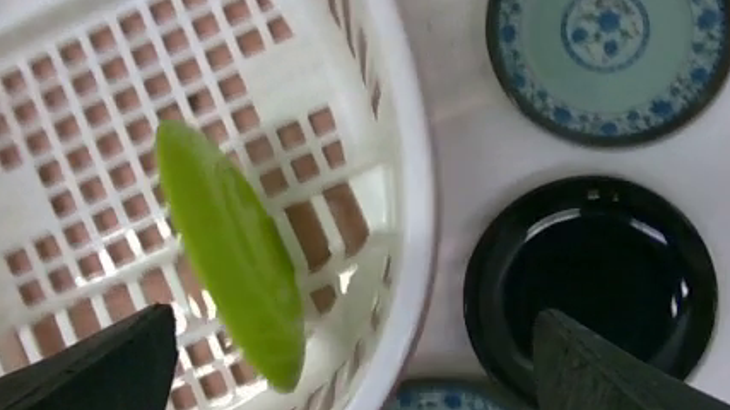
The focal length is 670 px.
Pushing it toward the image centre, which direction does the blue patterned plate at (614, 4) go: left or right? left
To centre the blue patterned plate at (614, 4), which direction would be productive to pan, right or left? right
